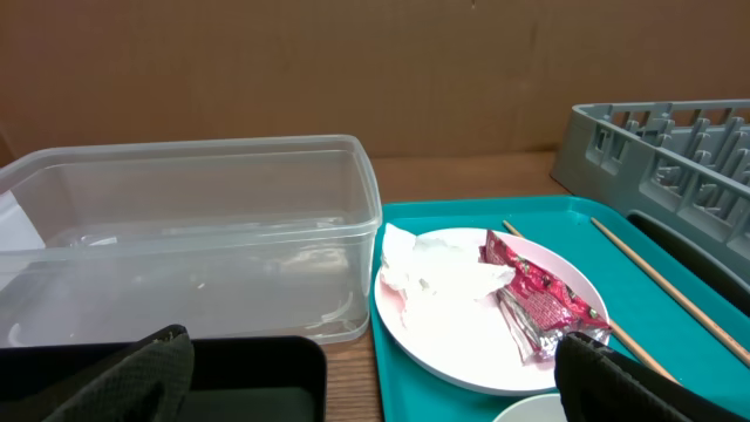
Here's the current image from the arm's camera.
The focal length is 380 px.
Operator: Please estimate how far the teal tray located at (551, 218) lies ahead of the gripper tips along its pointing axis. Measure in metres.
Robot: 0.337 metres
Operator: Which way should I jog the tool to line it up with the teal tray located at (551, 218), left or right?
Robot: right
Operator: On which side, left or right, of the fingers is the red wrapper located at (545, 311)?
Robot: right
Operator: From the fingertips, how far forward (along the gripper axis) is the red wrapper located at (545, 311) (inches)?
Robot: 5.8 inches
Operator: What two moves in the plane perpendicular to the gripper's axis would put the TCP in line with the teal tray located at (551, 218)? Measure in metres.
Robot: 0.210 metres right / 0.136 metres down
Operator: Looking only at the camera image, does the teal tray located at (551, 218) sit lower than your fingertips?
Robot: no
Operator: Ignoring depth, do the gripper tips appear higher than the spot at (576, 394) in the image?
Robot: yes
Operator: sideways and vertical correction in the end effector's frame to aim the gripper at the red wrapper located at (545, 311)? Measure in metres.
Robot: 0.123 metres right / 0.114 metres down
